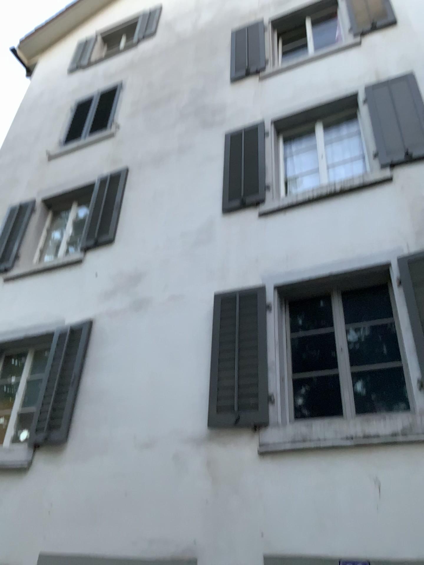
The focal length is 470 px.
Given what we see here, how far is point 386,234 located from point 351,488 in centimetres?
229

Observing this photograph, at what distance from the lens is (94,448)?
15.3 ft

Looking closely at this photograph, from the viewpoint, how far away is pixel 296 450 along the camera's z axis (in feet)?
12.2

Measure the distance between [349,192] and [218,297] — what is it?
1.75m

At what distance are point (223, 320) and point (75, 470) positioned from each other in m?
2.04

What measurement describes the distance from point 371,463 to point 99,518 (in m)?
2.40

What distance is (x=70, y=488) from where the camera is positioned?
449 centimetres

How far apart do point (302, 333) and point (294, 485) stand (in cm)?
142

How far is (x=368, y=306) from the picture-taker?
171 inches

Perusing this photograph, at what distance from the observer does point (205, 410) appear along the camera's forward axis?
428 centimetres

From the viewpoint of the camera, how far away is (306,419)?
13.1ft

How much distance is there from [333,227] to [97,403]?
3060 millimetres

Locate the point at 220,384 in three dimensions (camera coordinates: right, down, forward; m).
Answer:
(0.09, 0.97, 4.28)

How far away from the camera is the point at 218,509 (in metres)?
3.76

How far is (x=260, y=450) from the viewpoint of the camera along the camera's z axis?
12.6ft

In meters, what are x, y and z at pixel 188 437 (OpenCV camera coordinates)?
(-0.21, 1.43, 4.24)

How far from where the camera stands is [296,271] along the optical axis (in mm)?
4695

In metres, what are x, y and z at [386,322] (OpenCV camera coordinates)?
(1.55, 0.40, 4.20)
